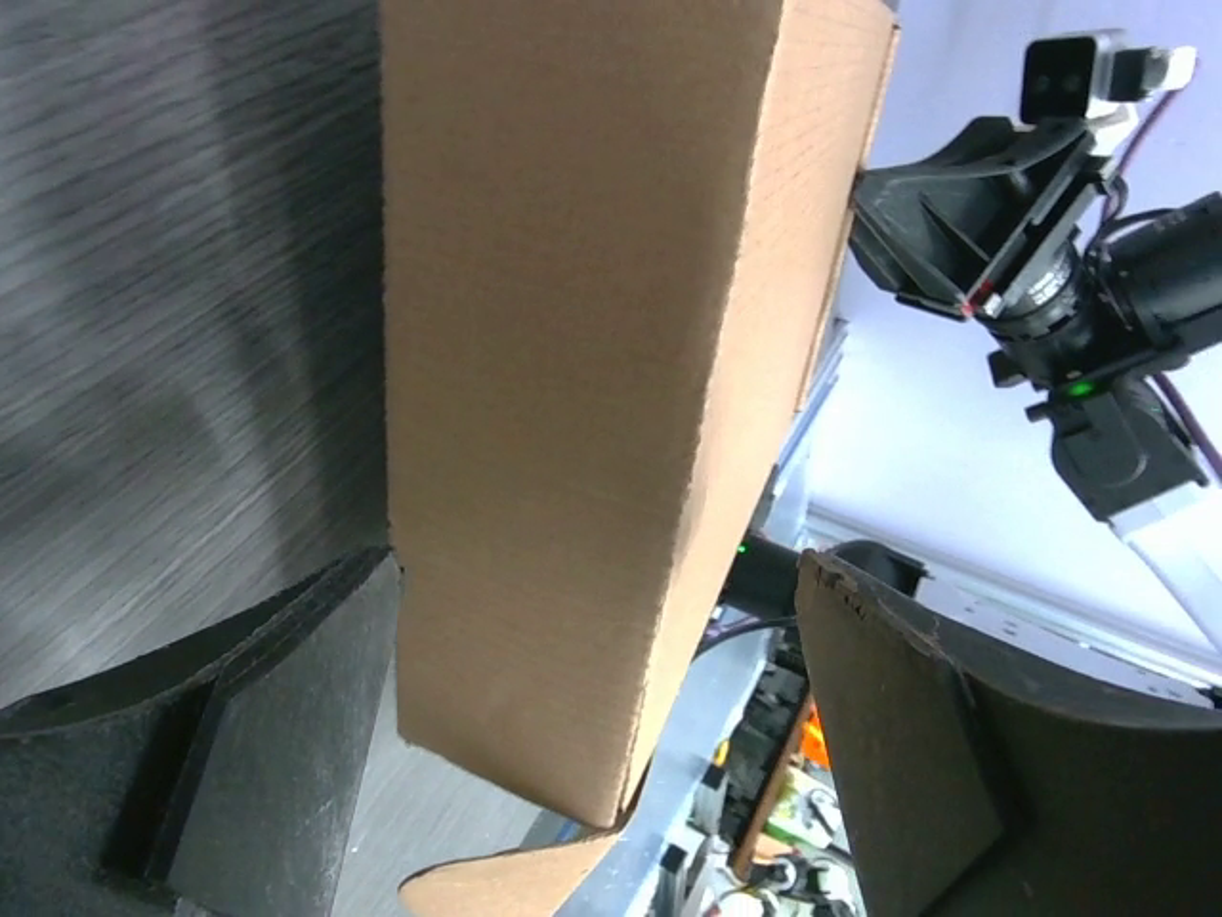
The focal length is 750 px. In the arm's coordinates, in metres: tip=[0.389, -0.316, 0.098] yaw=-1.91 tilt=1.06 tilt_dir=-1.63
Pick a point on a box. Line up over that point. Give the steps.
Box: pixel (621, 176)
Going straight down, the gripper lands at: (595, 554)
Gap right in the picture ≈ 0.008 m
Gap up in the picture ≈ 0.071 m
Picture right, in the arm's axes = (cos(yaw), sin(yaw)) = (cos(-1.91), sin(-1.91)) = (-0.333, -0.943)
Picture up, in the arm's axes = (-sin(yaw), cos(yaw)) = (0.943, -0.333)
Move = gap right × picture right + gap up × picture up = 0.008 × (-0.333, -0.943) + 0.071 × (0.943, -0.333) = (0.064, -0.031) m
New position = tip + move = (0.389, -0.316) + (0.064, -0.031) = (0.453, -0.347) m
Distance to move = √(0.064² + (-0.031)²) = 0.071 m
Lined up before moving (within 0.02 m)? 0.071 ≥ 0.02, so no
